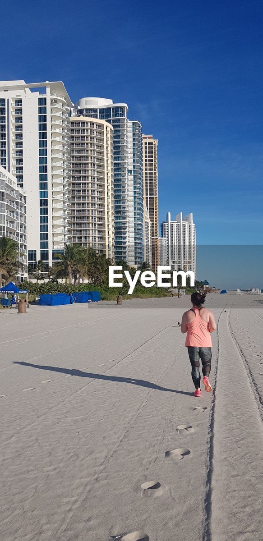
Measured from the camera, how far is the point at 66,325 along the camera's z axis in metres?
20.1

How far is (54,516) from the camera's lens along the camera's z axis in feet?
9.80

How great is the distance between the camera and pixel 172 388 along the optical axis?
6.78m

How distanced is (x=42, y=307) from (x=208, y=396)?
116ft

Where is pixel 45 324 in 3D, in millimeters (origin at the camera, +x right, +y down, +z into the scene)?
(-3991, 2524, 20626)

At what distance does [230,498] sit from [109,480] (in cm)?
95

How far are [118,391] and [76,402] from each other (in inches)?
33.3

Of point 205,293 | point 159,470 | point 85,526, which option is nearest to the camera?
point 85,526

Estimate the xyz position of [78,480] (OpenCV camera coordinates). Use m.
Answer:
(-0.42, 1.67, 3.53)

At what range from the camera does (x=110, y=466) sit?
379 cm

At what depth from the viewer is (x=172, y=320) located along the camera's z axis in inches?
870

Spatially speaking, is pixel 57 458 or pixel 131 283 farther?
pixel 131 283

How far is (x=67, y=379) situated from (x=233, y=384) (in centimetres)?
275

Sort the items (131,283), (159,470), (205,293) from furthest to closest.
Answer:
1. (131,283)
2. (205,293)
3. (159,470)

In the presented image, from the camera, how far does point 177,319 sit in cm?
2288

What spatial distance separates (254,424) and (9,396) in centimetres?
350

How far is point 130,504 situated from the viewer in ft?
10.2

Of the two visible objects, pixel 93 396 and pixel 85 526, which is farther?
pixel 93 396

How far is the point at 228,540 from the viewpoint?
8.85ft

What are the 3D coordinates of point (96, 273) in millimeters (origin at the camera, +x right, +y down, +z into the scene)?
(-6047, 613, 77665)

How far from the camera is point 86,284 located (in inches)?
2720

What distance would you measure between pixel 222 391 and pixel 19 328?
1370 centimetres

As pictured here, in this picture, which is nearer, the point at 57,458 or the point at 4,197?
the point at 57,458
